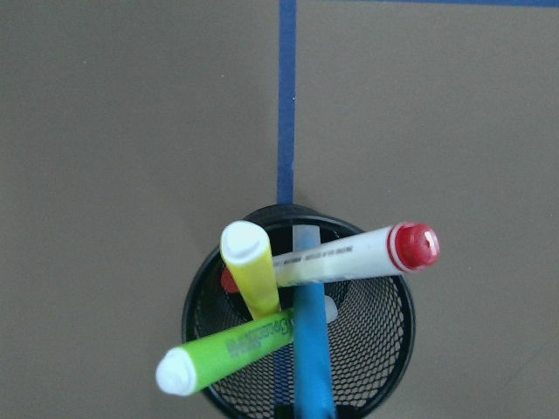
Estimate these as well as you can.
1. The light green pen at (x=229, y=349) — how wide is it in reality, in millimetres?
14
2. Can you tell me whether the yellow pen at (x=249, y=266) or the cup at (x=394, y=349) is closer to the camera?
yellow pen
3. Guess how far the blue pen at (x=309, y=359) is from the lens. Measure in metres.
0.155
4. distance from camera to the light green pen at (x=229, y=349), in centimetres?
14.0
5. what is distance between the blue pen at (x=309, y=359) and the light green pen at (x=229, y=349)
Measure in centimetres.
3.3
